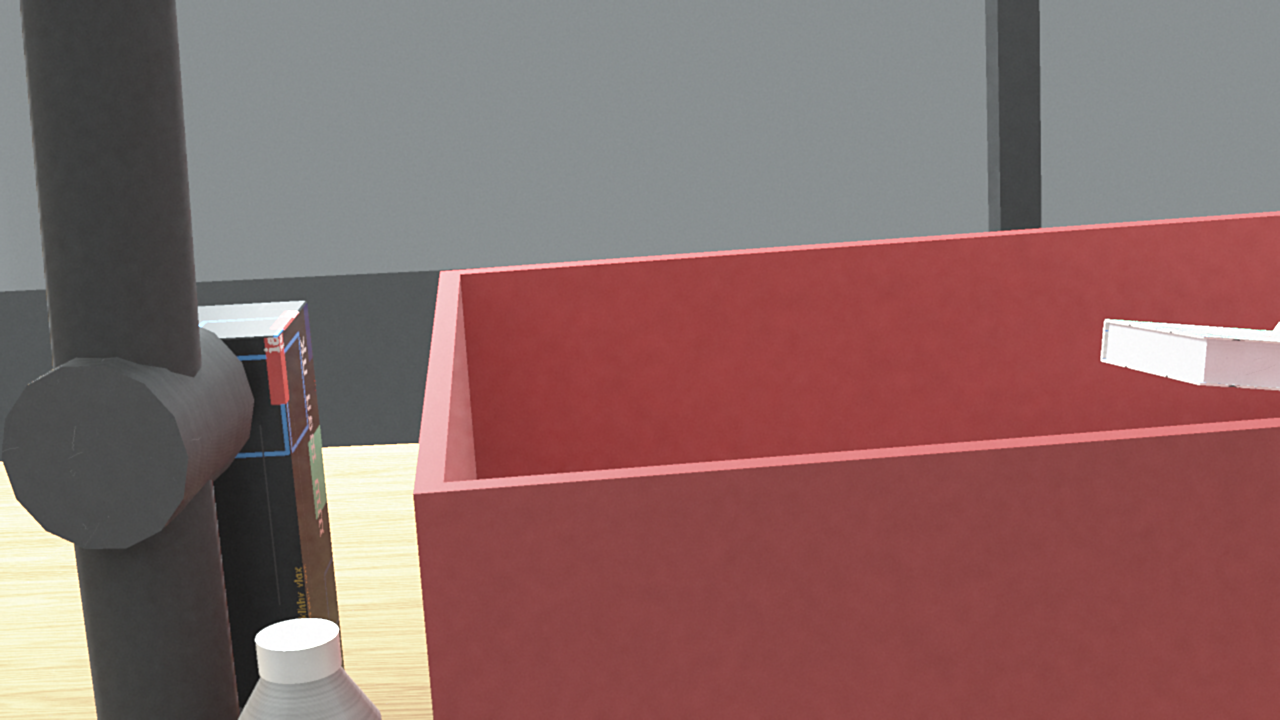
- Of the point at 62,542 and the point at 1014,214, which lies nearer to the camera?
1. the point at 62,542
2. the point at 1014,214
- 1
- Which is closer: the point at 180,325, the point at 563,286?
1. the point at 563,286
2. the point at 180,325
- 2
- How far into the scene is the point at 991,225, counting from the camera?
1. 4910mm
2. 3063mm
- 2
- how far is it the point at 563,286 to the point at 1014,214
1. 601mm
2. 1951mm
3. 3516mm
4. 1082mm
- 2
